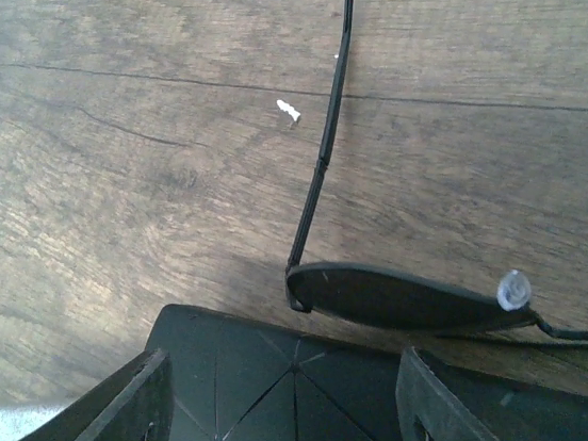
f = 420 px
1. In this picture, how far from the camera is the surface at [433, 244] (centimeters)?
13.8 cm, roughly.
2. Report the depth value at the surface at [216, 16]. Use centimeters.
The depth is 20.7 cm.
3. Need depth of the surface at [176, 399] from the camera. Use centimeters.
The camera is 12.1 cm from the surface at [176, 399].
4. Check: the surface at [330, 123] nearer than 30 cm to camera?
Yes
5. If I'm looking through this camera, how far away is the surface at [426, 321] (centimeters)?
Close to 10.6 cm.
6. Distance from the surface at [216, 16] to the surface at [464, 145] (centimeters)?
roughly 13.9 cm
